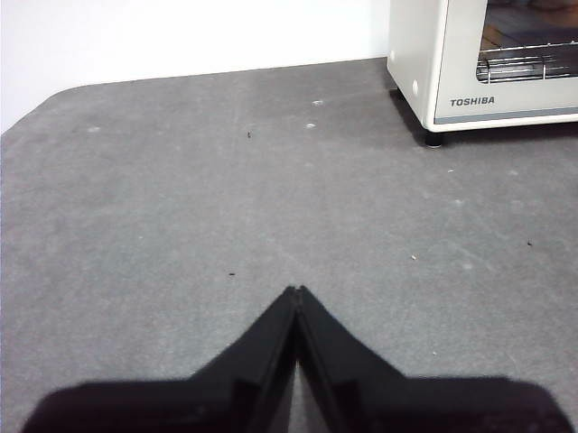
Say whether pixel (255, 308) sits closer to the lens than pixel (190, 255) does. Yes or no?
yes
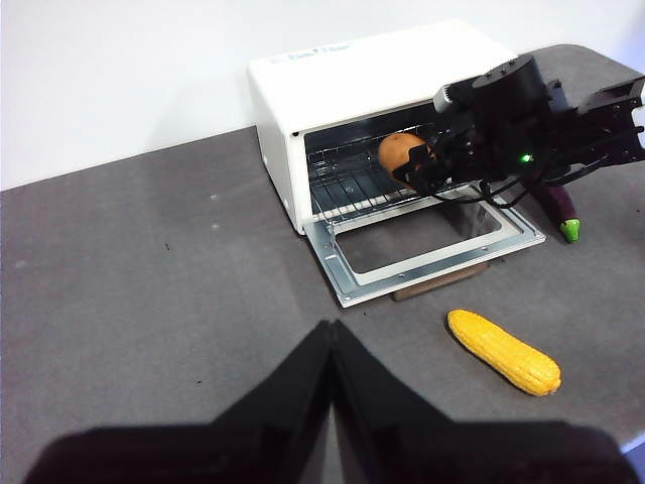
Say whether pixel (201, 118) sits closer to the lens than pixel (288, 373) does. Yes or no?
no
